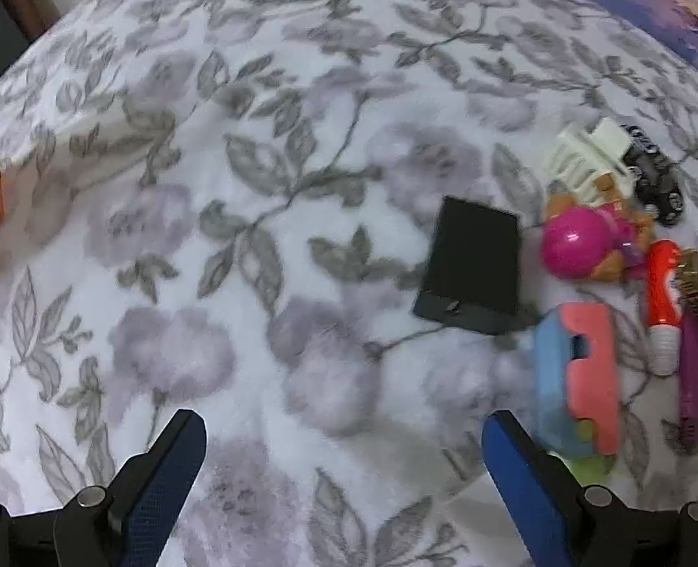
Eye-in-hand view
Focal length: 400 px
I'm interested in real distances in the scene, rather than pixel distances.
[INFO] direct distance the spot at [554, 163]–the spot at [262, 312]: 18.1 cm
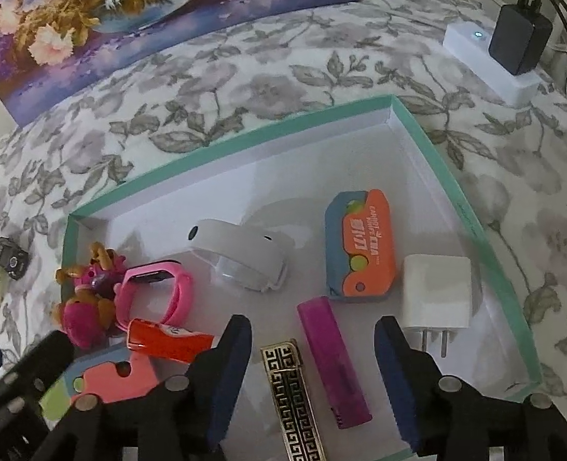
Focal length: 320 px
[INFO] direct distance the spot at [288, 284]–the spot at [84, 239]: 18.8 cm
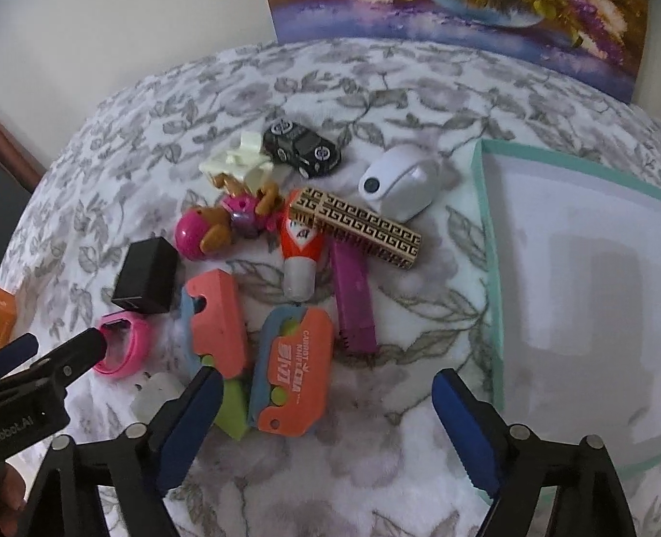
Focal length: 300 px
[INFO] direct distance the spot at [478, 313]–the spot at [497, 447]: 11.2 cm
